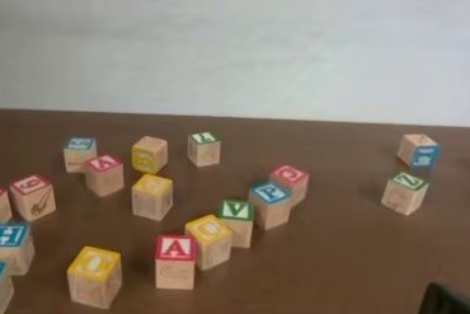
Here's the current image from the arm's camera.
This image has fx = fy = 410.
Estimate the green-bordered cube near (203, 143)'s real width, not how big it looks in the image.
The green-bordered cube near (203, 143) has a width of 3.8 centimetres.
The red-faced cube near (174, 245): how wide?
The width across the red-faced cube near (174, 245) works out to 3.0 centimetres.
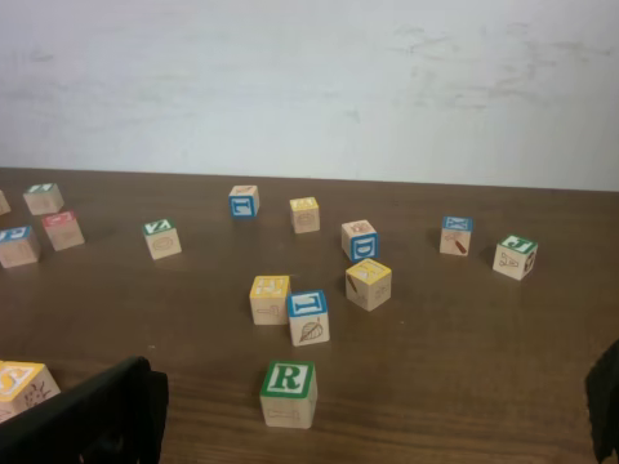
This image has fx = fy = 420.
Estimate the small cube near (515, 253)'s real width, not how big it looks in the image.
The small cube near (515, 253) has a width of 3.6 centimetres.
